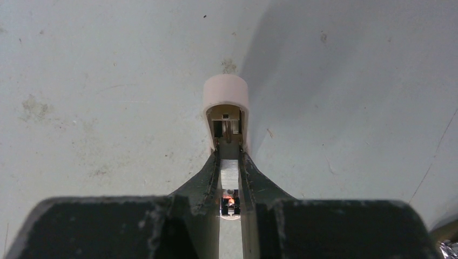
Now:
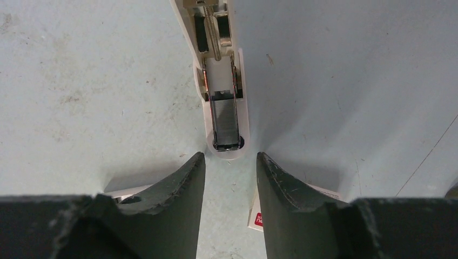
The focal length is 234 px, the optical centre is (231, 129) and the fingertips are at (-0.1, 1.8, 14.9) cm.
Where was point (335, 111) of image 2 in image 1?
[327, 173]
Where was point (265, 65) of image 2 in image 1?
[266, 137]
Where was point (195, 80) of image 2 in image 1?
[207, 152]
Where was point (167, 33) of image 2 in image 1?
[182, 115]
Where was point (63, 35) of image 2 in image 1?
[92, 120]
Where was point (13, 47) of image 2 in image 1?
[48, 131]
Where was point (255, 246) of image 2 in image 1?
out of view
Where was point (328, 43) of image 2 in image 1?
[317, 118]
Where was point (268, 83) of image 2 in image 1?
[270, 152]
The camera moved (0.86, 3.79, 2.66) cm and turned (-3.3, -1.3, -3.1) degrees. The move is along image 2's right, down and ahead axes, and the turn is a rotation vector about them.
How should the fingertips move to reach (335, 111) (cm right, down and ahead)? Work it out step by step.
In image 1: (327, 173)
Lens distortion: small
Without the rotation = (327, 173) rotated by (3.3, 1.3, 3.1) degrees = (330, 165)
Shift in y = 165 - 111 = 54 px
Pixels from centre = 165 - 129 = 36 px
Depth = (focal length * move down - pixels from centre * move ahead) / shift = (234 * 3.79 - 36 * 2.66) / 54 = (886.86 - 95.76) / 54 = 791.1 / 54 = 14.7 cm
Right of the camera = (x - centre x) * depth / focal length = (335 - 231) * 14.7 / 234 = 6.5 cm
Down from the camera = (y - centre y) * depth / focal length = (111 - 129) * 14.7 / 234 = -1.1 cm
Offset = (right, down, depth) - fingertips = (6.5, -1.1, 14.7) - (-0.1, 1.8, 14.9) = (6.6, -2.9, -0.2) cm
Between the fingers? no
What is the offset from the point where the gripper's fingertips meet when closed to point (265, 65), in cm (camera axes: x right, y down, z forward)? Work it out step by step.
In image 1: (266, 137)
Lens distortion: small
Without the rotation = (266, 137) rotated by (3.3, 1.3, 3.1) degrees = (271, 126)
Shift in y = 126 - 65 = 61 px
Pixels from centre = 126 - 129 = -3 px
Depth = (focal length * move down - pixels from centre * move ahead) / shift = (234 * 3.79 - (-3) * 2.66) / 61 = (886.86 - (-7.98)) / 61 = 894.84 / 61 = 14.7 cm
Right of the camera = (x - centre x) * depth / focal length = (265 - 231) * 14.7 / 234 = 2.1 cm
Down from the camera = (y - centre y) * depth / focal length = (65 - 129) * 14.7 / 234 = -4.0 cm
Offset = (right, down, depth) - fingertips = (2.1, -4.0, 14.7) - (-0.1, 1.8, 14.9) = (2.2, -5.8, -0.2) cm
Between the fingers? no
